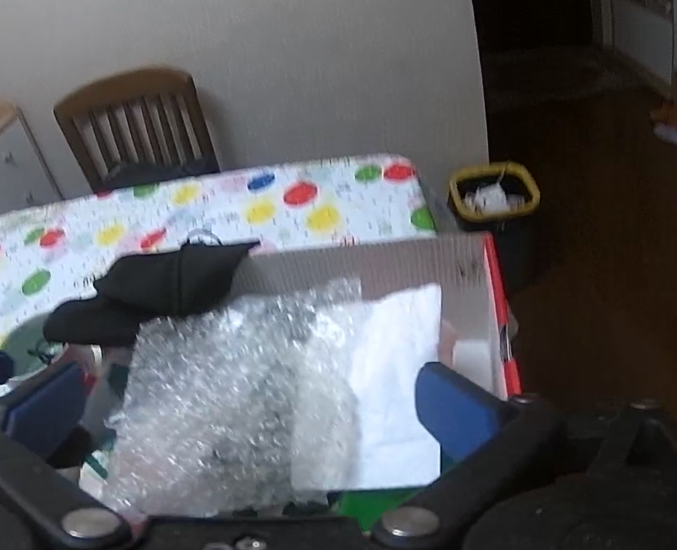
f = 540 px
- Given pixel (504, 326) and pixel (195, 124), return the one closer to the camera. Answer in a sentence.
- Between pixel (504, 326) and pixel (195, 124), the one closer to the camera is pixel (504, 326).
- Say the depth of pixel (372, 415). In centimeters, please. Answer in a sentence.
- Pixel (372, 415) has a depth from the camera of 28.2 centimetres.
- Which of these is closer to the viewer: pixel (404, 33) or pixel (348, 479)? Answer in a sentence.
- Comparing how far pixel (404, 33) and pixel (348, 479) are from the camera, the nearer is pixel (348, 479).
- in the picture how much farther away pixel (137, 367) is than pixel (613, 492)
In centimeters, please. Answer in a sentence.
- Pixel (137, 367) sits deeper in the scene than pixel (613, 492), by 22.8 centimetres.
- In the actual world, pixel (348, 479) is how far from pixel (404, 33), in centimeters? Answer in a sentence.
- The distance of pixel (348, 479) from pixel (404, 33) is about 119.1 centimetres.
- How far apart are pixel (195, 124) and pixel (613, 492) in real space, point to point, in centimeters? Answer in a sentence.
- As the crow flies, pixel (195, 124) to pixel (613, 492) is 129.6 centimetres.
